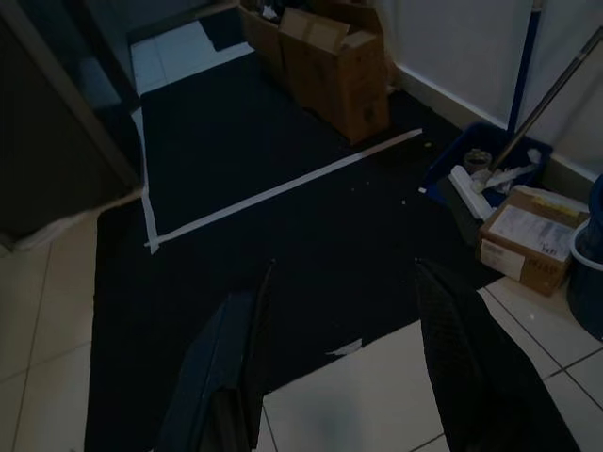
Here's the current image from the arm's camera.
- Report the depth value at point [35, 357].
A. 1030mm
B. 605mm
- A
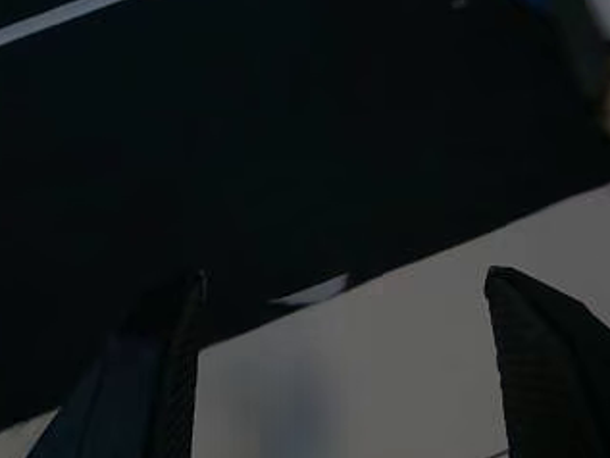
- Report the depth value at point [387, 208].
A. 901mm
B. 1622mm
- A
